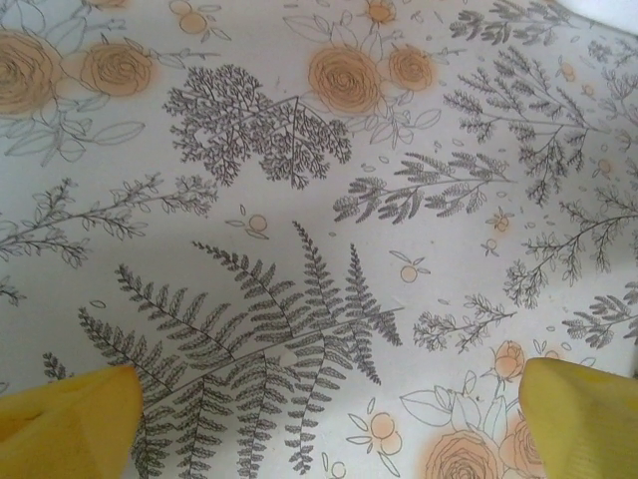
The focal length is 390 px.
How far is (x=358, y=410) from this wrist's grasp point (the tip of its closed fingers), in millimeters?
76

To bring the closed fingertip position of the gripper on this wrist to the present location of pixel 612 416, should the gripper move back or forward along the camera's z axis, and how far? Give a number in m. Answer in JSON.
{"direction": "back", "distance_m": 0.030}

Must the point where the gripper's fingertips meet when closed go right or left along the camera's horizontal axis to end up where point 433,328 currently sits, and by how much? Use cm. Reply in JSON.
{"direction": "right", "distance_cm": 4.9}

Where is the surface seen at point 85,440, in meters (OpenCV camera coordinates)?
(-0.046, 0.039, 0.074)

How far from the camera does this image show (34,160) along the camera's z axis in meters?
0.148

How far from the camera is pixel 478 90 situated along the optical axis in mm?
225

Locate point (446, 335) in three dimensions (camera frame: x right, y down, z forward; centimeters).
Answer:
(5.7, 4.4, 18.0)

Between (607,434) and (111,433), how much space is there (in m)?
0.096

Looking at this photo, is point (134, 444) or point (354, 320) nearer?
point (134, 444)

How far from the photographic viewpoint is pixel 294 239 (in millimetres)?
170

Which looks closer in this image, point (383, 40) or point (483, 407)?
point (483, 407)

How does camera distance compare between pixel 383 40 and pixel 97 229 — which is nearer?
pixel 97 229

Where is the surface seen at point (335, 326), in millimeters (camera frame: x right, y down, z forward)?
(6, 37, 166)

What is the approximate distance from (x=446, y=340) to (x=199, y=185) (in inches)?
5.13

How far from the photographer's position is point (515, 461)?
0.174 m

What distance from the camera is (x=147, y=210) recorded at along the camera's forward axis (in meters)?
0.156

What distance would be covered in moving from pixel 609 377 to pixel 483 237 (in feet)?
0.420

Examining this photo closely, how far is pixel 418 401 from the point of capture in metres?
0.168

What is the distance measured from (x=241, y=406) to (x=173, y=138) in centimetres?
11.4

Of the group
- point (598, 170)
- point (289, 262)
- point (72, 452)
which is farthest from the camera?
point (598, 170)

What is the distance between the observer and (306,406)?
15.4cm

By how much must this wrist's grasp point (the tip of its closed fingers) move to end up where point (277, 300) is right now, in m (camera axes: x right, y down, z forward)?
(-0.020, -0.009, 0.068)

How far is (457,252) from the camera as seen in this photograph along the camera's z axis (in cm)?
19.3

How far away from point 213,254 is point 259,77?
89 mm

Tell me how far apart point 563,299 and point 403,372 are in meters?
0.103

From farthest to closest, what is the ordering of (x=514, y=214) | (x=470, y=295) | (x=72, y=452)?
(x=514, y=214) > (x=470, y=295) > (x=72, y=452)

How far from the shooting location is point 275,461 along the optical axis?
0.480 ft
